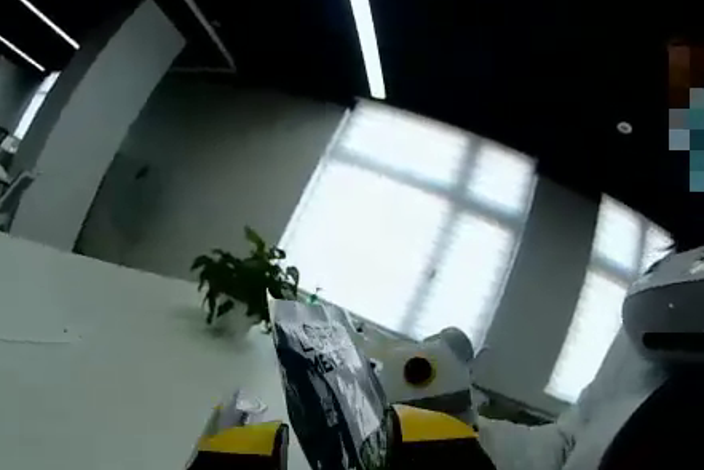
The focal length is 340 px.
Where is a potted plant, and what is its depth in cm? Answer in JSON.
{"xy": [240, 282], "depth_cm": 104.8}
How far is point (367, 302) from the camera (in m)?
2.556
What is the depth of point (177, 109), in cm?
326.2
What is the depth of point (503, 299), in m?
2.330
